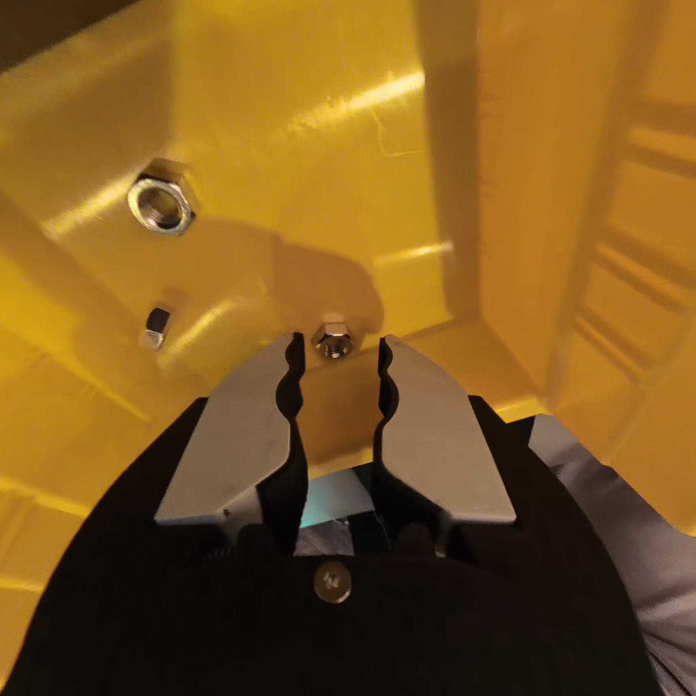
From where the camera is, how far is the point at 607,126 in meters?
0.065

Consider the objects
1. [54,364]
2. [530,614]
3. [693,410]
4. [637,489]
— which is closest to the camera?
[530,614]

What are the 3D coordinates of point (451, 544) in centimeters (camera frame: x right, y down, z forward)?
(2.1, 3.9, 6.3)

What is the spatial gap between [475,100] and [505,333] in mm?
84

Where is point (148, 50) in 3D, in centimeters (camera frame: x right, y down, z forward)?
(-4.9, -7.3, 8.0)

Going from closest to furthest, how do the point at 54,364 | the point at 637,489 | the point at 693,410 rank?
the point at 693,410 → the point at 637,489 → the point at 54,364

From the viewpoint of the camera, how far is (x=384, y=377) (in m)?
0.102

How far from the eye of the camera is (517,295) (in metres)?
0.119

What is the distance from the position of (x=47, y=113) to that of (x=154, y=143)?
25 millimetres

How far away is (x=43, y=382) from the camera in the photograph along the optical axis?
128mm

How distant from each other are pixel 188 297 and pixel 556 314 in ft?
0.429

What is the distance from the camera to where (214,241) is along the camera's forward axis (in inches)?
4.45

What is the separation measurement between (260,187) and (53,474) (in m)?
0.135

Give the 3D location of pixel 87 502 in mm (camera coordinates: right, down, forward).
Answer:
(-110, 65, 130)

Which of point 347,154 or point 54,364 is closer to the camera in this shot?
point 347,154

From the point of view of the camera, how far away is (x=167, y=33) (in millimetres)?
79

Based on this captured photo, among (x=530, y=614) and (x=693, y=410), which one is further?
(x=693, y=410)

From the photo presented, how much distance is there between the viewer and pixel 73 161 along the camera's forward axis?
9.1cm

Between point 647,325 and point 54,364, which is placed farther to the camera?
point 54,364

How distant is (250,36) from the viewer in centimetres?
8.1

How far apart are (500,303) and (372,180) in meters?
0.071

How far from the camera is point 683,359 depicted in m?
0.068

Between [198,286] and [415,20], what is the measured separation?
0.339 ft
